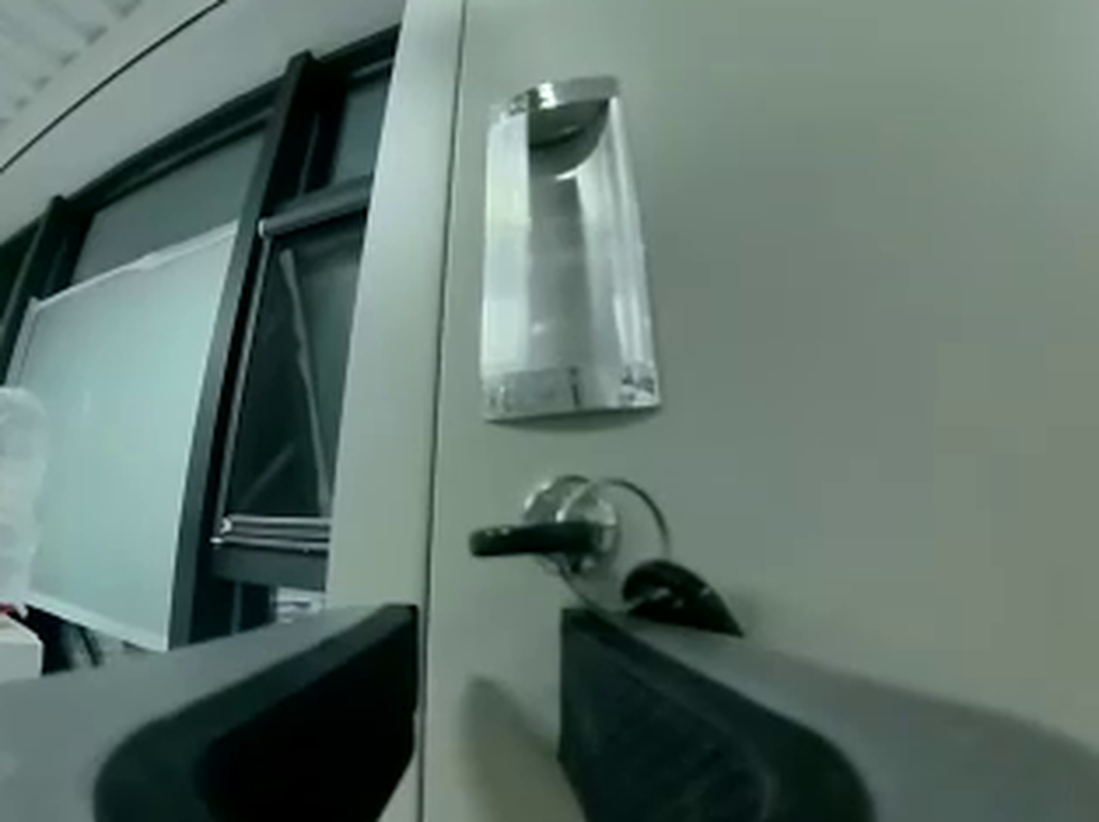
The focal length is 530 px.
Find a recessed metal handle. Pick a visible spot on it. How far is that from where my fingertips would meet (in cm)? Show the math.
Where the fingertips would meet: at (456, 595), depth: about 10.7 cm
Recessed metal handle: at (558, 257), depth: about 13.8 cm
Ahead = object depth - fingertip depth = 13.8 - 10.7 = 3.1 cm
Right of the fingertips: about 2.5 cm
Down from the fingertips: about -7.7 cm
Total distance = sqrt(ahead^2 + right^2 + down^2) = sqrt(3.1^2 + 2.5^2 + (-7.7)^2) = 8.7 cm
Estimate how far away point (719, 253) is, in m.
0.118
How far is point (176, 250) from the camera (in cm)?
164.4
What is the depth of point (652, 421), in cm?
11.8
